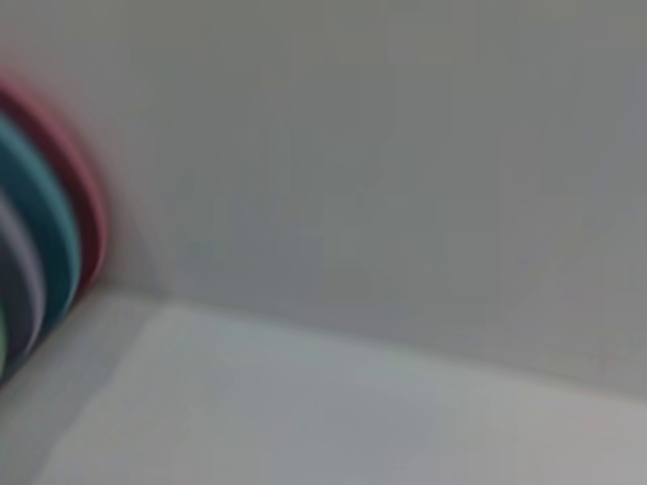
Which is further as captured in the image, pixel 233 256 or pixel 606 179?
pixel 233 256

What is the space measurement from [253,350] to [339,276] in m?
0.088

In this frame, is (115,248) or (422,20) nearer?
(422,20)

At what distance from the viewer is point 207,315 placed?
1.473 feet

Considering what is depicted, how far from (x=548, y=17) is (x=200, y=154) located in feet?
0.641

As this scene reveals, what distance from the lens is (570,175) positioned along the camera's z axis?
298mm

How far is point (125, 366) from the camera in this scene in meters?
0.419

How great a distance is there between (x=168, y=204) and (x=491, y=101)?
0.690 feet

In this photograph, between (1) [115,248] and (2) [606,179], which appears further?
(1) [115,248]

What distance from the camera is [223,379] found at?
0.407 m

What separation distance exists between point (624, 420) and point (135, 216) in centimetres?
33.4

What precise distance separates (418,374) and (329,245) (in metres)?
0.112

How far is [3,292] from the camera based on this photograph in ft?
1.102

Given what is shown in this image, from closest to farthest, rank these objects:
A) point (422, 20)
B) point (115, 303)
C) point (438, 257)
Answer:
point (422, 20) → point (438, 257) → point (115, 303)

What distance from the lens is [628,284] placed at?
1.076 feet

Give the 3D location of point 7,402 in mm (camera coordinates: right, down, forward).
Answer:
(-206, 101, 394)

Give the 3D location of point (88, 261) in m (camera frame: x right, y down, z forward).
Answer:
(-0.164, 0.012, 0.419)

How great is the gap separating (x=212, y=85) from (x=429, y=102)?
0.112 m

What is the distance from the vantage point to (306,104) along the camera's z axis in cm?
31.0

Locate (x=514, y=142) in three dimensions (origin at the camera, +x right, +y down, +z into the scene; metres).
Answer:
(0.088, -0.048, 0.295)

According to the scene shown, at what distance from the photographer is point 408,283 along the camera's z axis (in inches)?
14.65

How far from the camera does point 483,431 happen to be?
374 millimetres

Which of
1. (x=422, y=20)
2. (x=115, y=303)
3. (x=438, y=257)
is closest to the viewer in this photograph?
(x=422, y=20)
